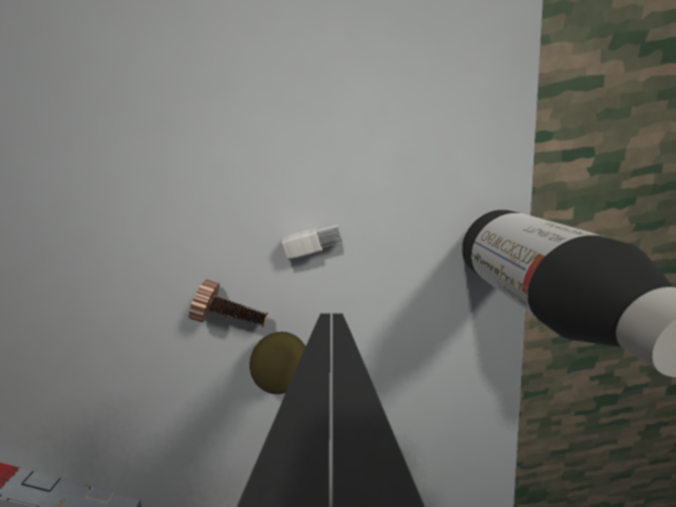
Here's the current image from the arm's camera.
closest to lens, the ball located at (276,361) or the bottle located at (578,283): bottle
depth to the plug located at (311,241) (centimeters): 19.0
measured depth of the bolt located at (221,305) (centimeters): 19.8
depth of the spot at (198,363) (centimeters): 23.2
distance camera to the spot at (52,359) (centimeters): 22.3
